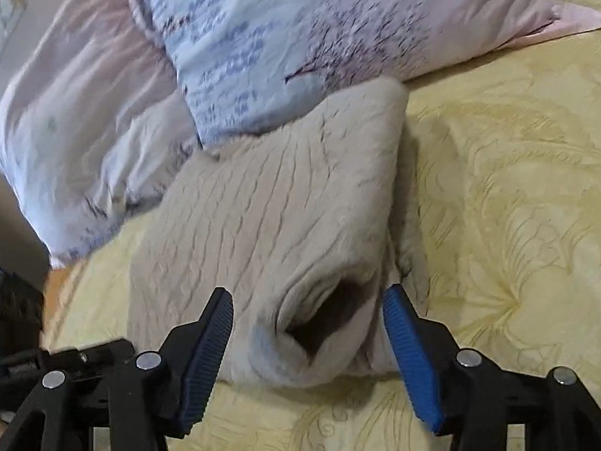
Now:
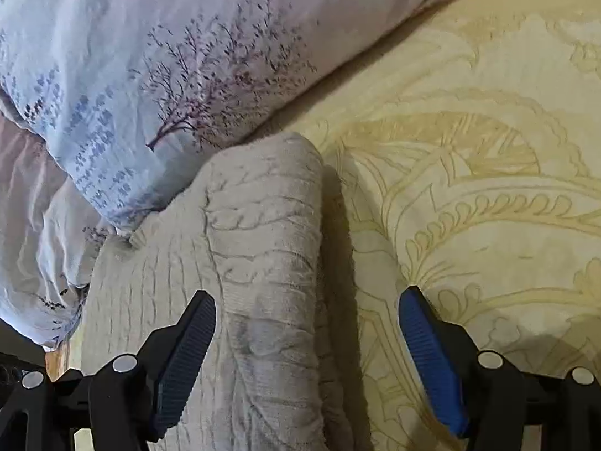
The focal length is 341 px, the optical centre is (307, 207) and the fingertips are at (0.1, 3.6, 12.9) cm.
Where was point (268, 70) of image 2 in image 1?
[398, 52]
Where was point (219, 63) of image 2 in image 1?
[368, 35]
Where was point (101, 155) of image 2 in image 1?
[235, 74]
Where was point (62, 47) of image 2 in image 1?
out of view
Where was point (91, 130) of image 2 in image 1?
[236, 52]
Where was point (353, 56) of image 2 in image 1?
[454, 63]
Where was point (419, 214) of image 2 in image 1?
[489, 152]
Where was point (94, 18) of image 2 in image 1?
out of view
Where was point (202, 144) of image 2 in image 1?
[327, 89]
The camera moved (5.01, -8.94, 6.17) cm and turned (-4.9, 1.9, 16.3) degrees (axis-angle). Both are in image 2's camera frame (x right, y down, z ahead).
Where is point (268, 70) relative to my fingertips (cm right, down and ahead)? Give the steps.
Same point in image 1: (398, 52)
Lens distortion: too large to triangulate
Depth: about 19.5 cm
Right of the camera: about -2.4 cm
Down from the camera: about -8.3 cm
From the fingertips = (right, down, depth) - fingertips = (-2.4, -8.3, 19.5) - (0.1, 3.6, 12.9) = (-2.5, -11.9, 6.6) cm
If I closed now, would that point be between the fingertips? no
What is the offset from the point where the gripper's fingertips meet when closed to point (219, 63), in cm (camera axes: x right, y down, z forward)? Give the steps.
Same point in image 1: (368, 35)
Lens distortion: too large to triangulate
Depth: about 18.8 cm
Right of the camera: about -5.3 cm
Down from the camera: about -8.7 cm
From the fingertips = (right, down, depth) - fingertips = (-5.3, -8.7, 18.8) - (0.1, 3.6, 12.9) = (-5.4, -12.3, 5.9) cm
If I closed now, would that point be between the fingertips? no
